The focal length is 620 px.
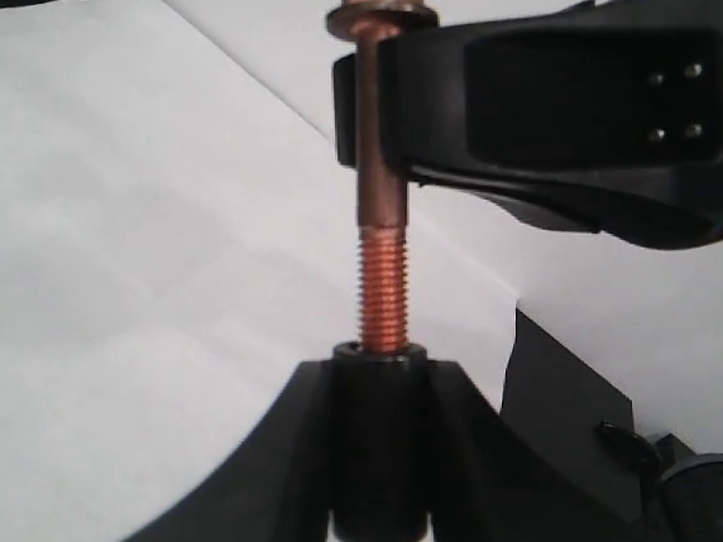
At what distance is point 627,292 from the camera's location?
66.8cm

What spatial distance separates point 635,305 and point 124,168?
20.66 inches

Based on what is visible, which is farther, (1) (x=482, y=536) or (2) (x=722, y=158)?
(2) (x=722, y=158)

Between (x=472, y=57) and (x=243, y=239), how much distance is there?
0.431m

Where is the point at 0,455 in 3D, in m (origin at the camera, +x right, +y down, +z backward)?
(-0.177, 0.090, -0.317)

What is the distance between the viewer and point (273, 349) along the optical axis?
1.506ft

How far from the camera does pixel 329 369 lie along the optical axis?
0.364ft

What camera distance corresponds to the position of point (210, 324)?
442 millimetres

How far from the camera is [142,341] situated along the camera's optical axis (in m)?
0.403

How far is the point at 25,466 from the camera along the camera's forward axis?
320 mm

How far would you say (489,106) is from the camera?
10.6 cm

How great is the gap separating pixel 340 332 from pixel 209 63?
0.349 m

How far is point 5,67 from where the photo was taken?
491 mm

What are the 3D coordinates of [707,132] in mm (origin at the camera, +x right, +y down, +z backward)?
(62, -25, -112)

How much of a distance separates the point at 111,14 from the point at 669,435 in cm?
75.6

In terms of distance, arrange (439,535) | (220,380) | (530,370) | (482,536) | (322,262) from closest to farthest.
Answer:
(482,536)
(439,535)
(220,380)
(322,262)
(530,370)

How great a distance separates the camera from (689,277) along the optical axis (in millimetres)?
635

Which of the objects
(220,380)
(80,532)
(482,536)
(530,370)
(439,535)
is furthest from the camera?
(530,370)

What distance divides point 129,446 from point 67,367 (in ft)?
0.192

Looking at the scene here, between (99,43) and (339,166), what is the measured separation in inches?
10.27

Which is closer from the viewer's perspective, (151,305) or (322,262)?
(151,305)

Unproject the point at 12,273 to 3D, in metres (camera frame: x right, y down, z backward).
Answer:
(-0.210, 0.001, -0.383)

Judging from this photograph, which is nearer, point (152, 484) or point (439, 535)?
point (439, 535)
